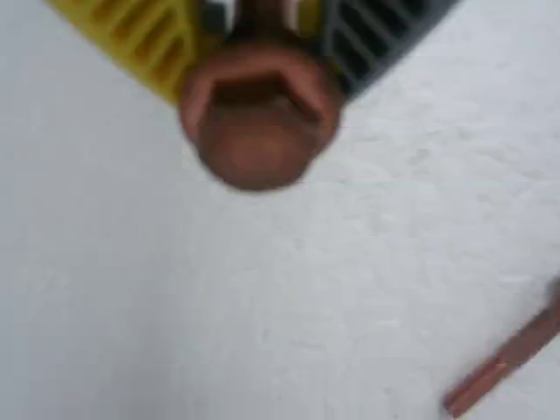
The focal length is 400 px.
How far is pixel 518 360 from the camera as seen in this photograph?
0.28 meters

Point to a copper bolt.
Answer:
[258, 131]

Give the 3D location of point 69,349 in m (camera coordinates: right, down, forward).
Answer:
(-0.148, 0.107, 0.295)

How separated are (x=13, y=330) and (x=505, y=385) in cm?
35.8

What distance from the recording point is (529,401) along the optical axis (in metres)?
0.27

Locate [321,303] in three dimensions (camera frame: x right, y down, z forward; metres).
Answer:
(0.038, 0.072, 0.294)

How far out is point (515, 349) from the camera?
27.9cm

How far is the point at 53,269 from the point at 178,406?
140mm

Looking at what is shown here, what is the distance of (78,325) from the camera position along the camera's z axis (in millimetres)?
298

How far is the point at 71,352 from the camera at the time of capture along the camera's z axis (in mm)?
294

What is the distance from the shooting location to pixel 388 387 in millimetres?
281

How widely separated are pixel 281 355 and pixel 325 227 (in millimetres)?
99

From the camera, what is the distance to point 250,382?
285 millimetres

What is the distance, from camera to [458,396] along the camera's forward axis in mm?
271

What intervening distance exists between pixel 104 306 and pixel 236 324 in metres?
0.10
